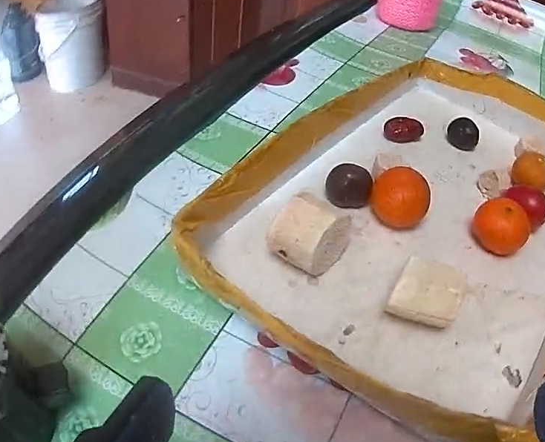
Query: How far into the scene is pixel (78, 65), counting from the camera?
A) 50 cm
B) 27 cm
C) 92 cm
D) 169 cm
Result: D
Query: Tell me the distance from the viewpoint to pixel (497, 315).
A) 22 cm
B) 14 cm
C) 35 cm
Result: A
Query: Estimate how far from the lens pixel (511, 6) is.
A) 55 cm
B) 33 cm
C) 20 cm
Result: A
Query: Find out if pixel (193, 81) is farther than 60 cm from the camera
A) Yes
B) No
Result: B
